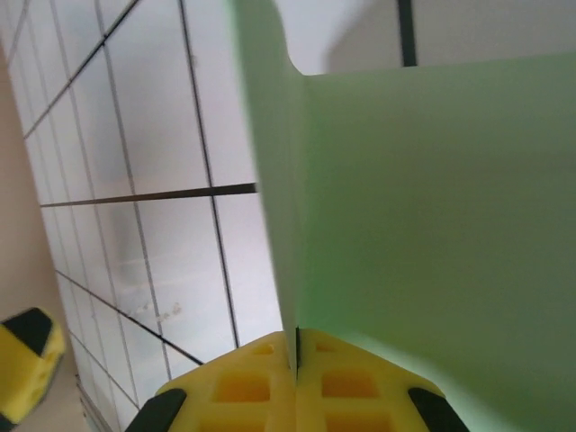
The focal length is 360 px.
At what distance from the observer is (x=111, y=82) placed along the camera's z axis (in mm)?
226

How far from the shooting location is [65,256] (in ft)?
1.519

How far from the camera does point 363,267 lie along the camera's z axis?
10.3 cm

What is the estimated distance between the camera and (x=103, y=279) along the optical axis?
1.103ft

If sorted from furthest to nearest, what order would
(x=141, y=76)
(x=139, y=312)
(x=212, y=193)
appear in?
(x=139, y=312) → (x=141, y=76) → (x=212, y=193)

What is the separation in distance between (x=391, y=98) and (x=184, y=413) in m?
0.082

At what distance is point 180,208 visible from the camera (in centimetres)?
18.8

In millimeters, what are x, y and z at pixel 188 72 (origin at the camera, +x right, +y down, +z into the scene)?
(-44, -65, 156)

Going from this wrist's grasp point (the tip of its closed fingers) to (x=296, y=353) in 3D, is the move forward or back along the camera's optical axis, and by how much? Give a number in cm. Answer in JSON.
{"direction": "back", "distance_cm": 1.7}

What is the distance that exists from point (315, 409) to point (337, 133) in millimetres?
71

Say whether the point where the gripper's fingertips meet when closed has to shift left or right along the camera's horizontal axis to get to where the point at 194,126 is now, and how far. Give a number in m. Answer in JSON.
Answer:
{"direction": "left", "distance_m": 0.044}

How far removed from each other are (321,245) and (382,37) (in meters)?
0.060

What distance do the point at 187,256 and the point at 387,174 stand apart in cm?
13.2

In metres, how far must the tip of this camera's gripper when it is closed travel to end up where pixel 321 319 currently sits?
0.026

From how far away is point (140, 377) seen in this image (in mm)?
310

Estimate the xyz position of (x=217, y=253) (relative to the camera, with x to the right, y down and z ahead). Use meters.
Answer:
(-0.033, 0.016, 0.168)

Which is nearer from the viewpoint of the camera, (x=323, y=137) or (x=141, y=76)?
(x=323, y=137)

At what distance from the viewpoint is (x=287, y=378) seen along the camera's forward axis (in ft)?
0.218

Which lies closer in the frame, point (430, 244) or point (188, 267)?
point (430, 244)

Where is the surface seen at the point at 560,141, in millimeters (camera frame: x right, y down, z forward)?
(51, -15, 66)

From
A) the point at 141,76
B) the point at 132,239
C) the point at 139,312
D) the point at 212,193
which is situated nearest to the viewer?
the point at 212,193

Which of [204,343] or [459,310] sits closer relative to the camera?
[459,310]

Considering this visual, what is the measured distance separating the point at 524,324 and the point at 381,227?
0.128 feet

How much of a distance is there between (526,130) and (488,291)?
0.036 metres

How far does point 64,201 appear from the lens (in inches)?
15.73

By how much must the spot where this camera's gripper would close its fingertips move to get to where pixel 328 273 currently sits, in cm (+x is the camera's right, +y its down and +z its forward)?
(1.1, -1.8, 1.9)

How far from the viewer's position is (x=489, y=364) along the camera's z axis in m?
0.084
